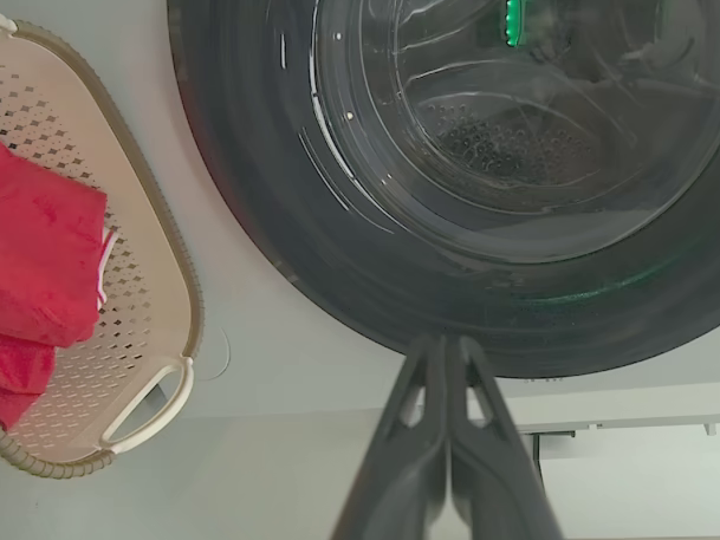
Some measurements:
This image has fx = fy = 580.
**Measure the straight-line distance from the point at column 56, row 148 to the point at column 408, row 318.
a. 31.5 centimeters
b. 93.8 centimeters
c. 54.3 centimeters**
a

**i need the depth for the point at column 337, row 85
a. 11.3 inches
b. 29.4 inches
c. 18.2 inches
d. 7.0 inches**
c

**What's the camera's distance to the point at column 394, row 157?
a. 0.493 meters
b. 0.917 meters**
a

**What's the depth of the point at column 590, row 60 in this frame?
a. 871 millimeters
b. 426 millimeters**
b

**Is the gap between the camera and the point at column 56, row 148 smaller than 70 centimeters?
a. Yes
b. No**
a

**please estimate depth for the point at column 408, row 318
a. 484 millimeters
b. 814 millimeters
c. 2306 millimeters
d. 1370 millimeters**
a

